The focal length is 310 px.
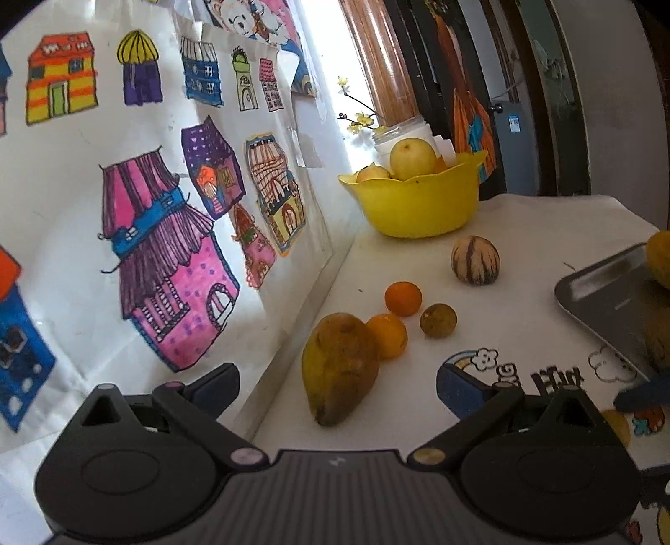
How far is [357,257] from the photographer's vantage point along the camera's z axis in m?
0.409

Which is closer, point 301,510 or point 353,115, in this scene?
point 301,510

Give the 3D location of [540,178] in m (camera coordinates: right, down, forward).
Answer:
(1.549, -0.850, 1.893)

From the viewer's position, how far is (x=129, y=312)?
0.116 m

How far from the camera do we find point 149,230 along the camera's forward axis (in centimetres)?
13.0

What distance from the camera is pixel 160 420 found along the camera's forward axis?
0.266 ft

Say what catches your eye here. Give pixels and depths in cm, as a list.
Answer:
- wall (126,234): 11.6 cm

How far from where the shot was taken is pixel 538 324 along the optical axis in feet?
0.684

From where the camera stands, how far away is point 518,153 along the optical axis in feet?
4.945

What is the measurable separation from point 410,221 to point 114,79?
0.348m

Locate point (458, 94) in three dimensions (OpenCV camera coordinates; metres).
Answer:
(0.384, -0.620, 0.788)

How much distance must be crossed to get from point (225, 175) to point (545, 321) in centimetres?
26.2

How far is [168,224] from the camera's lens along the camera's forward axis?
0.463 feet

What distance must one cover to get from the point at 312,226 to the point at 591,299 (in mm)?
284

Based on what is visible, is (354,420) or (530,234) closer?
(354,420)

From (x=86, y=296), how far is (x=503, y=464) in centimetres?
14.7

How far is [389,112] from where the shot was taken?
460 millimetres
